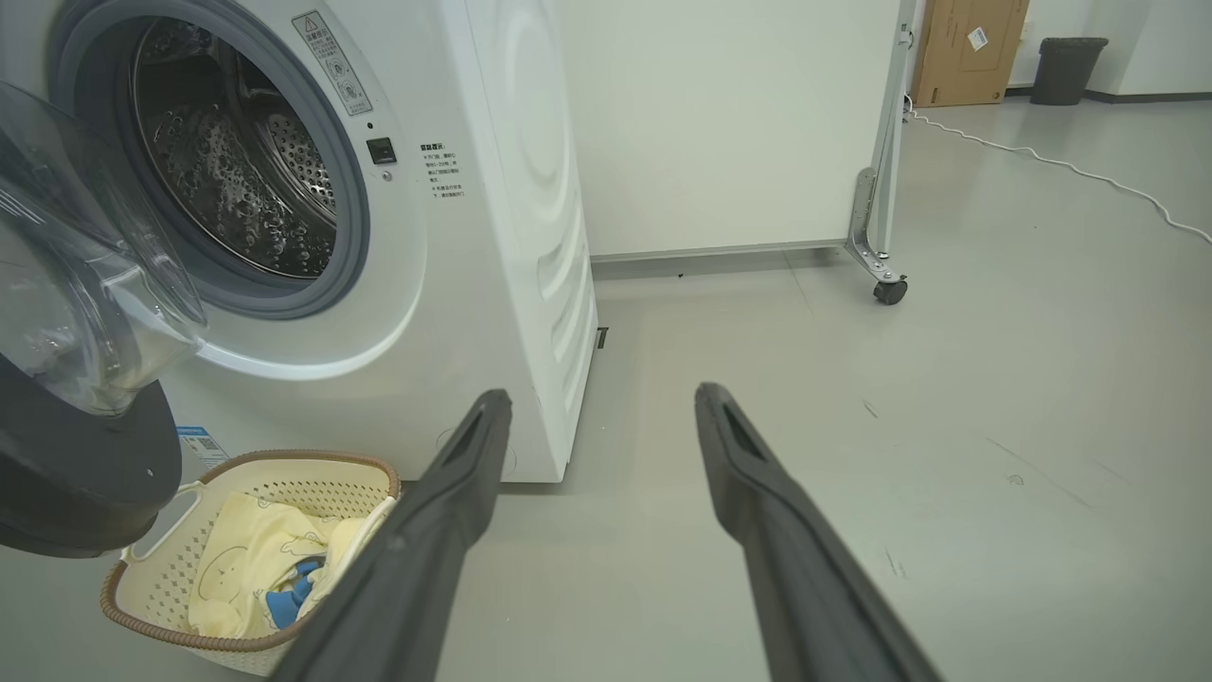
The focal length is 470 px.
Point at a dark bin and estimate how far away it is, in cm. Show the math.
Location: (1066, 53)
Edge pixels: (1039, 65), (1090, 75)
Size in pixels = √((1090 - 1039)² + (75 - 65)²) = 52 px
Real size ≈ 25.1 cm
Distance from the camera = focal length · real size / size in pixels = 470 · 25.1 / 52 = 226.9 cm
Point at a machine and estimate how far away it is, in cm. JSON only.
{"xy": [338, 134], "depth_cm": 42.0}
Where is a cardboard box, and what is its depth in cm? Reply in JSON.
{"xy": [973, 26], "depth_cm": 233.9}
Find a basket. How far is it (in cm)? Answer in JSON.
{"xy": [334, 484], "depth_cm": 60.7}
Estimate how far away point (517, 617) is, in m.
0.536
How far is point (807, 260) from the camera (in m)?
1.171
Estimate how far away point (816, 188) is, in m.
1.032
